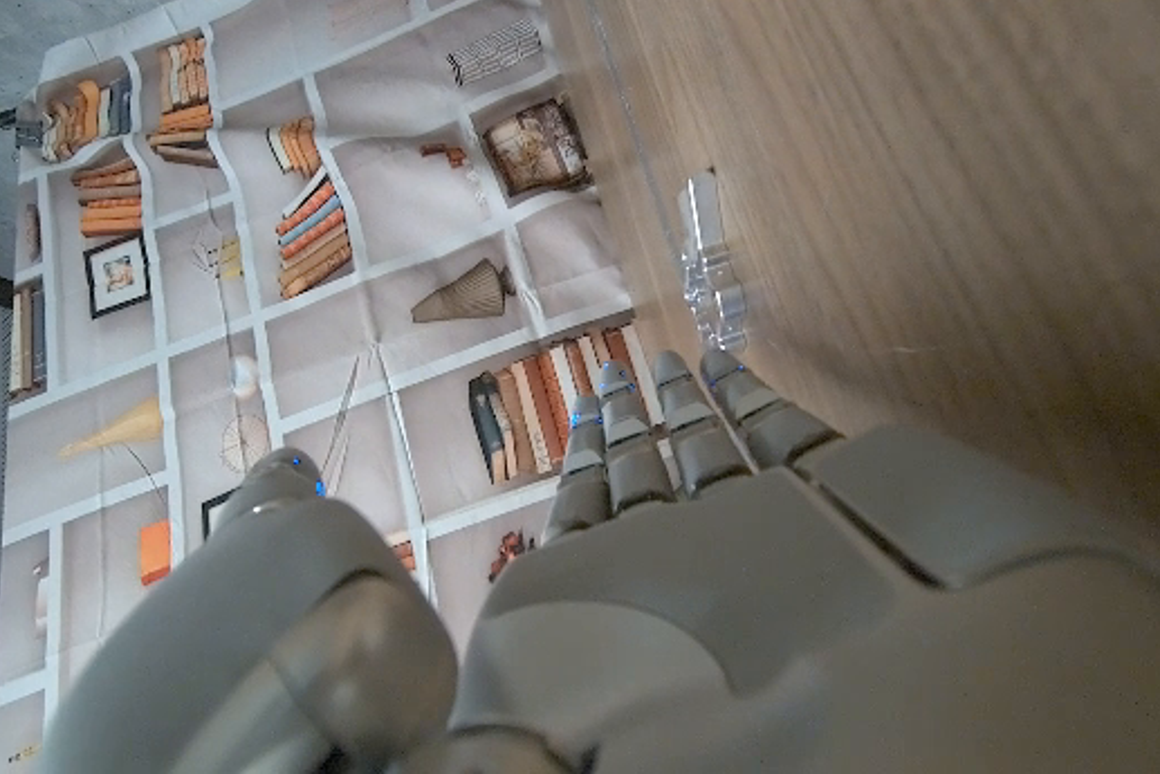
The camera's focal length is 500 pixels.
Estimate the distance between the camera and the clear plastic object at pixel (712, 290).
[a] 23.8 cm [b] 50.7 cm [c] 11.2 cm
[a] 23.8 cm
